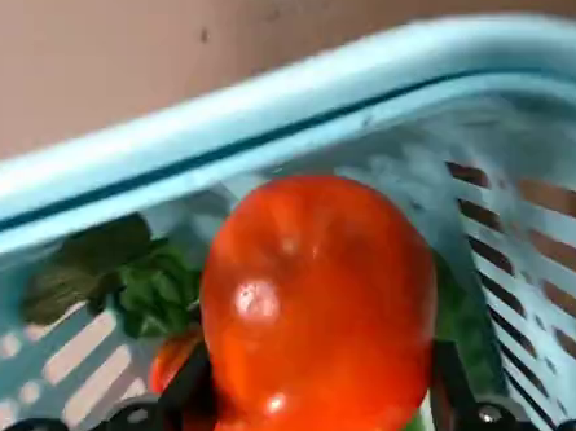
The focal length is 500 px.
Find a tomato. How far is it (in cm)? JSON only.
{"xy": [319, 293], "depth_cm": 12.8}
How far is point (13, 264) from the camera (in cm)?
14.4
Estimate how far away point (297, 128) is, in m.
0.08
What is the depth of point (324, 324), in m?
0.13
